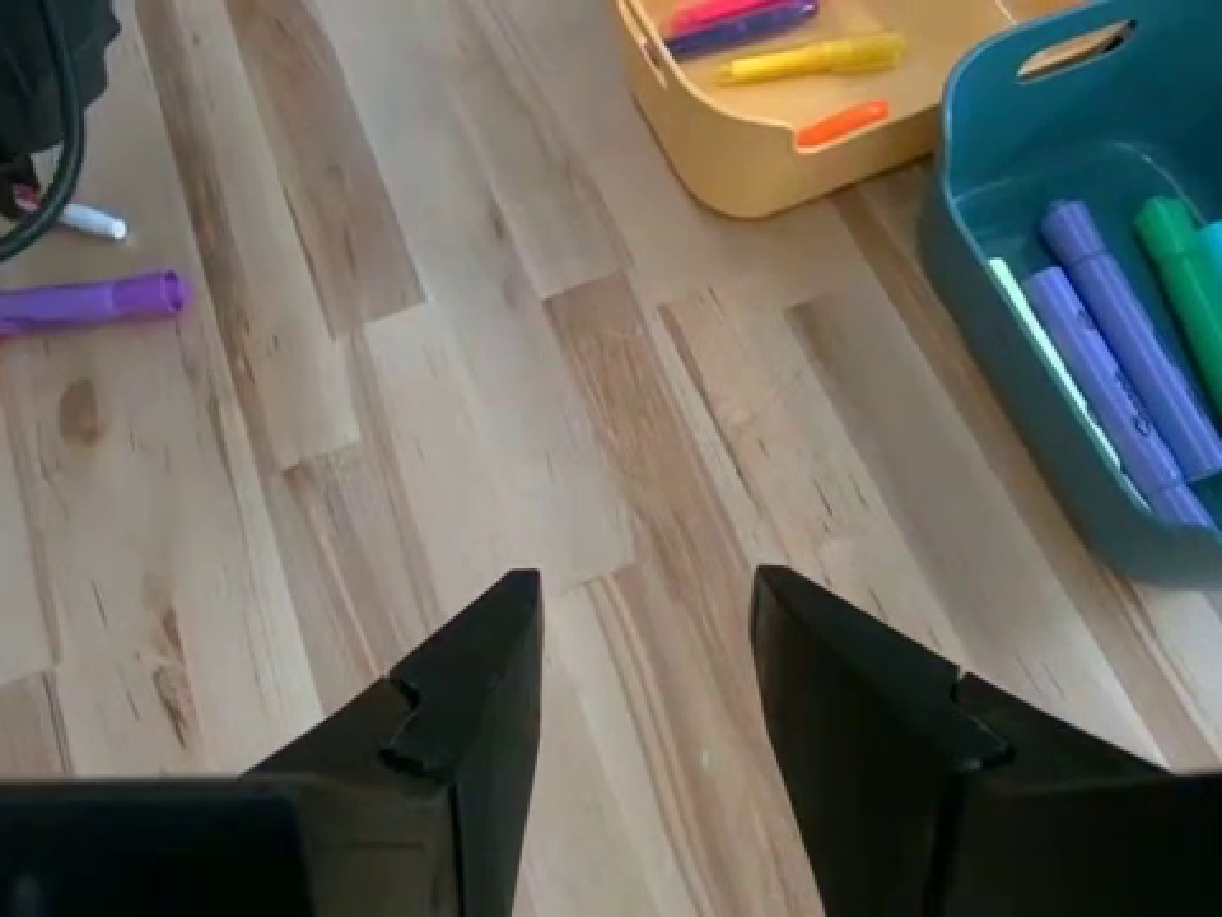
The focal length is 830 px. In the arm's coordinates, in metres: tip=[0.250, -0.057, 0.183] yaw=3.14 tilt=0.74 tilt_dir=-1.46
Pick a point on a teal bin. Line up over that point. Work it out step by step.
Teal bin: pixel (1174, 304)
Going straight down, the gripper lands at: (662, 714)
Error right in the image ≈ 0.206 m
Error up in the image ≈ 0.152 m
Image right, in the arm's axes = (cos(yaw), sin(yaw)) = (cos(3.14), sin(3.14)) = (-1.000, 0.002)
Image up, in the arm's axes = (-sin(yaw), cos(yaw)) = (-0.002, -1.000)
Move = error right × image right + error up × image up = 0.206 × (-1.000, 0.002) + 0.152 × (-0.002, -1.000) = (-0.206, -0.152) m
Goal = tip + move = (0.250, -0.057) + (-0.206, -0.152) = (0.044, -0.209) m
Length of the move = √((-0.206)² + (-0.152)²) = 0.256 m
Lined up to begin with (within 0.02 m)? 0.256 ≥ 0.02, so no
